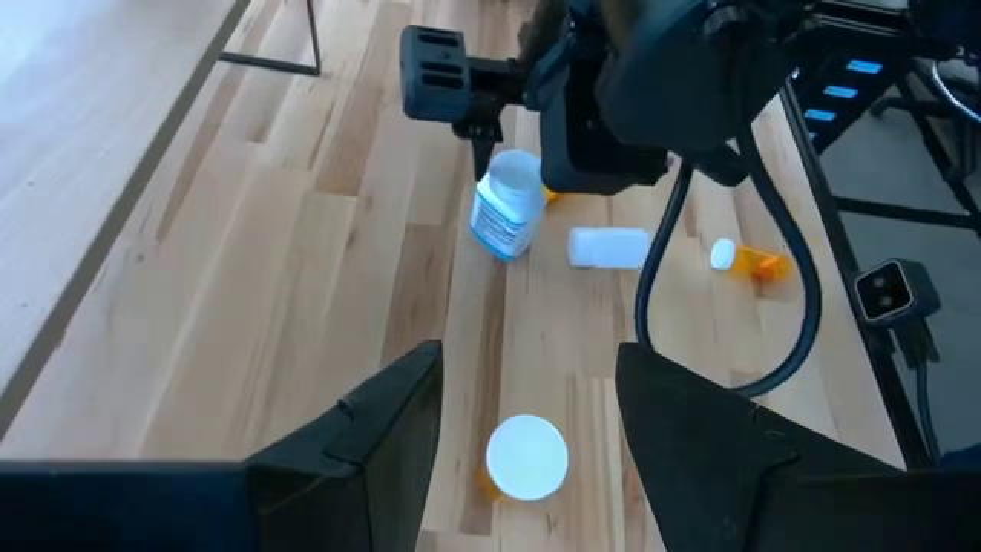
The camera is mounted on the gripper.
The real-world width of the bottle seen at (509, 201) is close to 5.3 centimeters.
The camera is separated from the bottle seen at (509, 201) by 35.9 centimeters.
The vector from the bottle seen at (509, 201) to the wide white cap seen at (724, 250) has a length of 20.8 centimeters.
